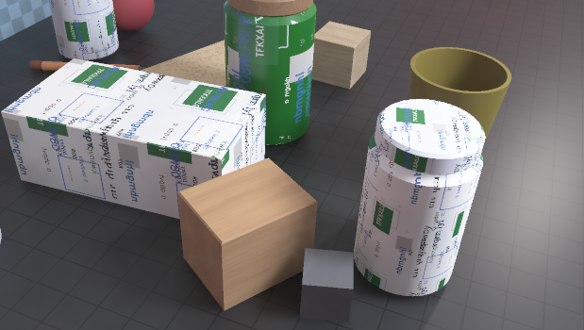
depth of the block @ (340, 54)
Tell me briefly. 24.1 in, roughly.
Can you tell me which is farther away, the jar @ (272, 46) or point (285, 246)? Tell me briefly. Probably the jar @ (272, 46).
Depth comparison between point (453, 145) and point (236, 90): which is farther? Answer in a sentence. The farther one is point (236, 90).
What depth would a depth sensor at the camera report for point (106, 318)? Tell me briefly. 14.9 in, roughly.
What is the distance between the camera and point (15, 68)? Answer in a sentence. I'd estimate 25.1 in.
Are the camera and point (453, 244) less than 6 in apart? (Y/N) N.
Point (228, 273) — depth? Tell me briefly. 14.5 in, roughly.
